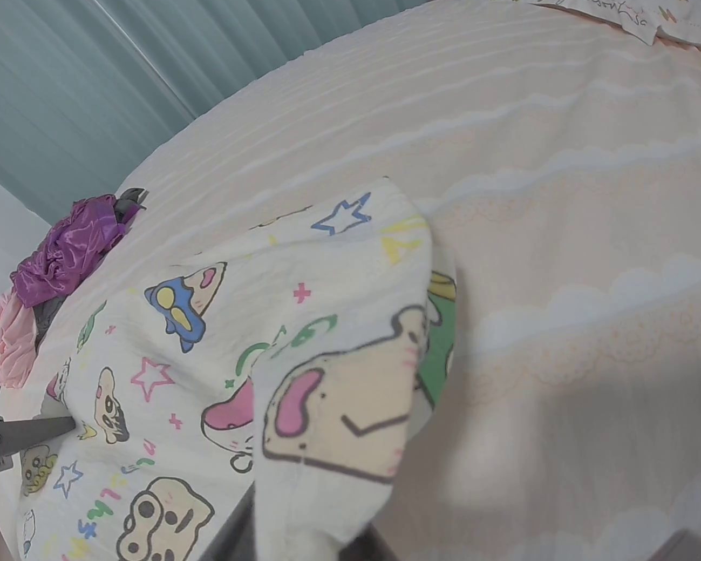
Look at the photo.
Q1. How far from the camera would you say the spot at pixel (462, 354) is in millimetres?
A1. 96 mm.

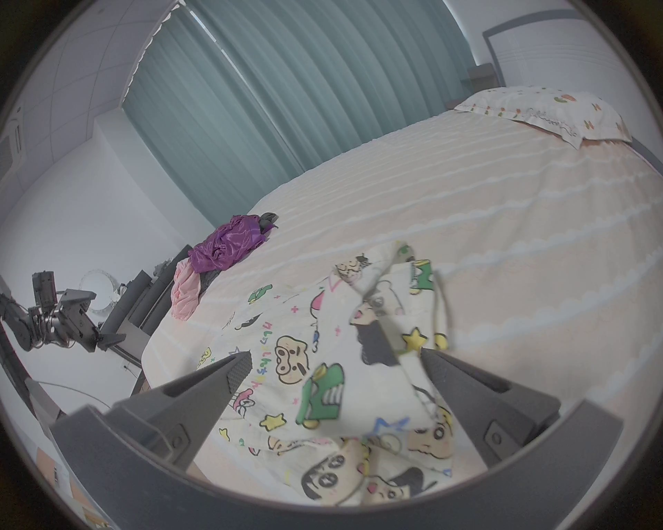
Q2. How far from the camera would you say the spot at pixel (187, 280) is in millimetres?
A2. 506 mm.

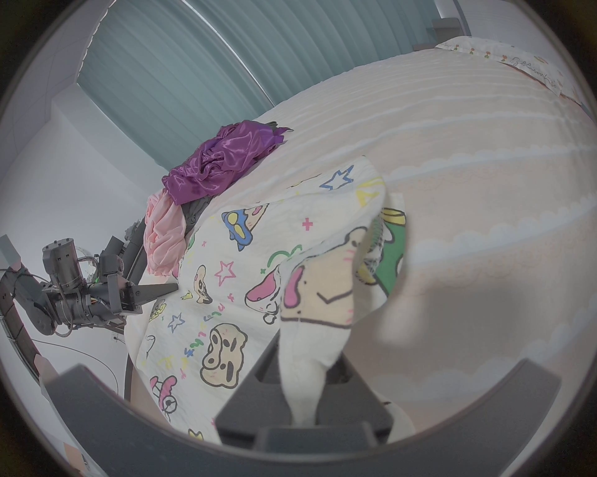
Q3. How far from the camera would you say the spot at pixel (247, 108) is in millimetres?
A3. 1136 mm.

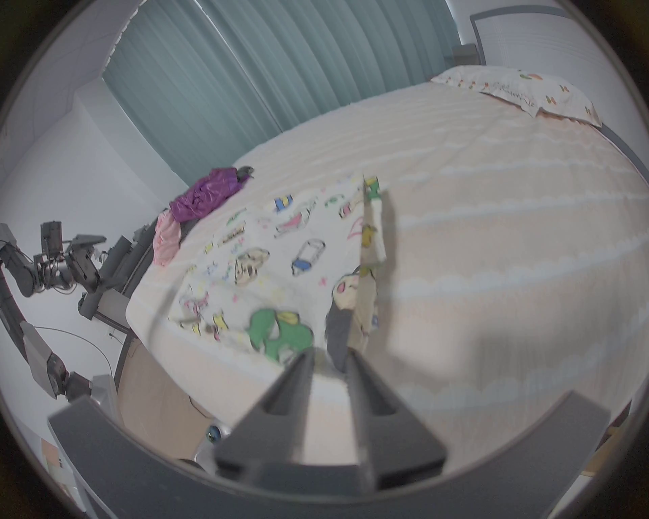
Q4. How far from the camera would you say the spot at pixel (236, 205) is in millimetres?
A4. 437 mm.

